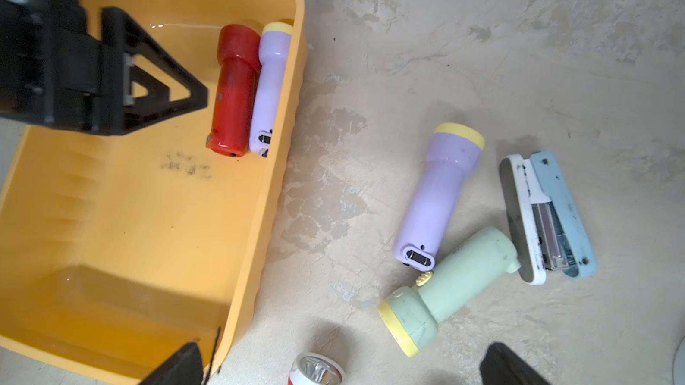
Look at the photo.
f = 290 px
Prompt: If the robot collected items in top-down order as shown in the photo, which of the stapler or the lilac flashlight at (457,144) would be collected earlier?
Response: the lilac flashlight

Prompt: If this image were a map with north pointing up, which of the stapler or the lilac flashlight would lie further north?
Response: the lilac flashlight

